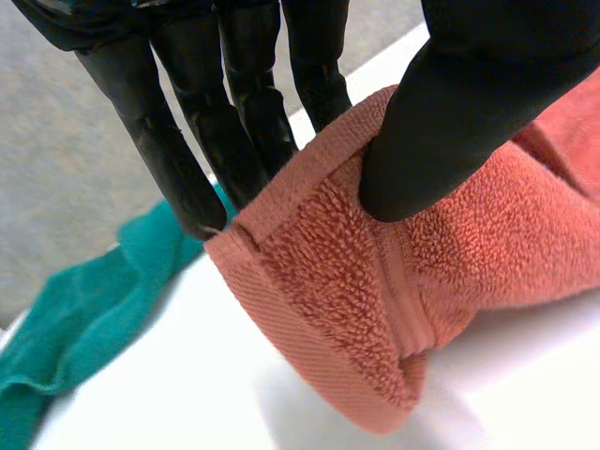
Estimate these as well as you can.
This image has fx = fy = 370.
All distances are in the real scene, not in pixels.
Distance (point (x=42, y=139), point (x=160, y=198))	194 millimeters.
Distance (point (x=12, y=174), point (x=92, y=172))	106 millimeters.
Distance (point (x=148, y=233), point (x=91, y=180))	296 millimeters.
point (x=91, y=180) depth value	601 millimeters.
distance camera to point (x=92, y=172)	599 millimeters.
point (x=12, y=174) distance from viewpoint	552 millimeters.
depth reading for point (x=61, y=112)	554 millimeters.
